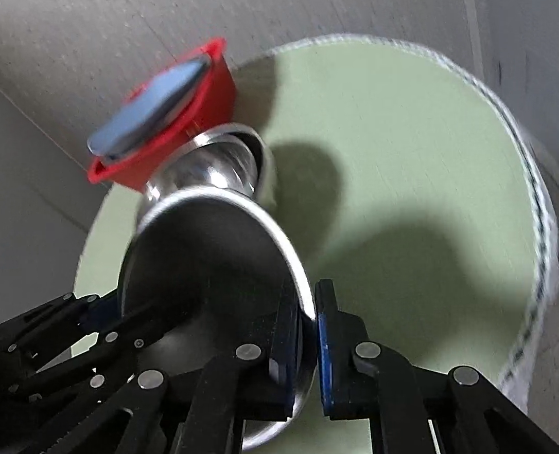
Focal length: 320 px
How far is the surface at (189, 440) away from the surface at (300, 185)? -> From the surface at (189, 440) to the surface at (300, 185) it is 26 centimeters.
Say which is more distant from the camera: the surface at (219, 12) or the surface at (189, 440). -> Of the surface at (219, 12) and the surface at (189, 440), the one farther from the camera is the surface at (219, 12).
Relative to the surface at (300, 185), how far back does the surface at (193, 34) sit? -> Compared with the surface at (300, 185), the surface at (193, 34) is farther from the lens by 67 centimeters.
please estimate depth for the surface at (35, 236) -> The surface at (35, 236) has a depth from the camera of 103 centimeters.
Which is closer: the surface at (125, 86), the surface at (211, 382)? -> Weighing the surface at (125, 86) against the surface at (211, 382) for camera distance, the nearer is the surface at (211, 382).
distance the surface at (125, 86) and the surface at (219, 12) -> The distance from the surface at (125, 86) to the surface at (219, 12) is 47 centimeters.
